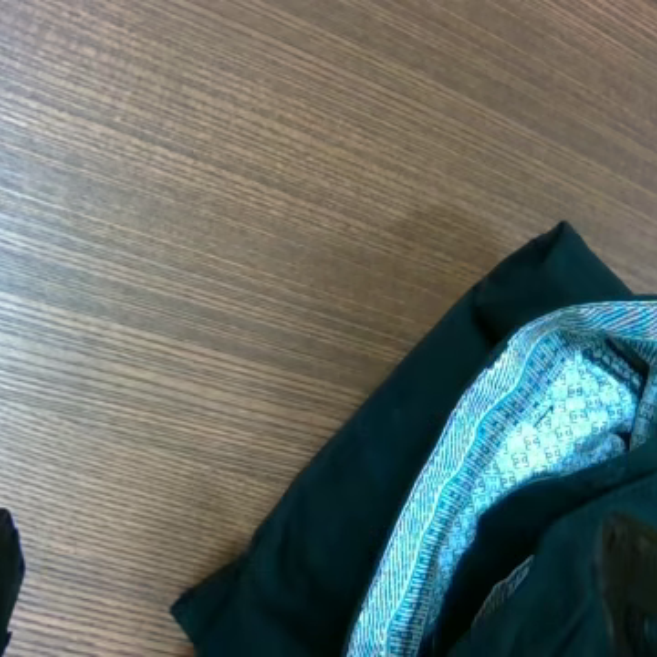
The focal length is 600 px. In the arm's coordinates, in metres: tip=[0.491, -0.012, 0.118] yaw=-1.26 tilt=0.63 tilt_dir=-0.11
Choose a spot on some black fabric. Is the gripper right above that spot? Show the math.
Black fabric: pixel (276, 603)
Where the gripper would land: (207, 456)
Error right in the image ≈ 0.025 m
Error up in the image ≈ -0.052 m
Image right, in the arm's axes = (cos(yaw), sin(yaw)) = (cos(-1.26), sin(-1.26)) = (0.306, -0.952)
Image up, in the arm's axes = (-sin(yaw), cos(yaw)) = (0.952, 0.306)
Move = error right * image right + error up * image up = 0.025 * (0.306, -0.952) + (-0.052) * (0.952, 0.306) = (-0.042, -0.040) m
Goal = tip + move = (0.491, -0.012) + (-0.042, -0.040) = (0.449, -0.052) m
Length of the move = sqrt((-0.042)^2 + (-0.040)^2) = 0.058 m
Lined up (within 0.02 m)? 0.058 >= 0.02, so no
